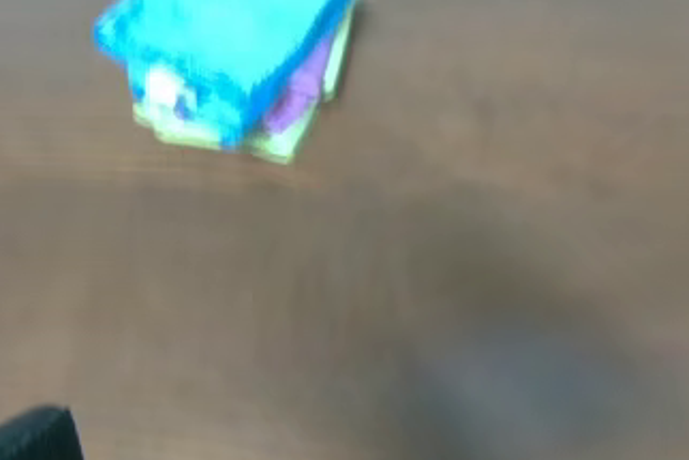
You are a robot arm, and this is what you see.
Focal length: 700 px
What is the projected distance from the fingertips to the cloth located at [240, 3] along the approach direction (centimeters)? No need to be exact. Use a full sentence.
Depth-wise, along the approach, the cloth located at [240, 3] lies in front of the fingers by 42 cm.
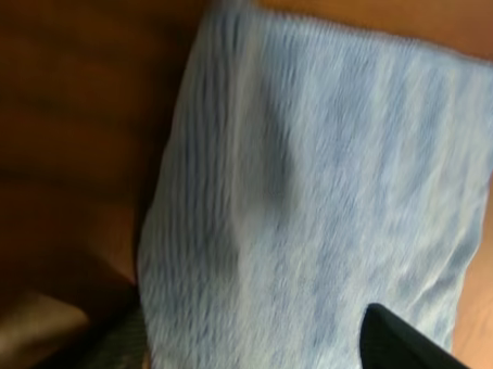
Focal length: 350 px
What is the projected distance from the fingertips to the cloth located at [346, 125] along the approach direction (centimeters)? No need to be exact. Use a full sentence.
Depth-wise, along the approach, the cloth located at [346, 125] lies in front of the fingers by 7 cm.
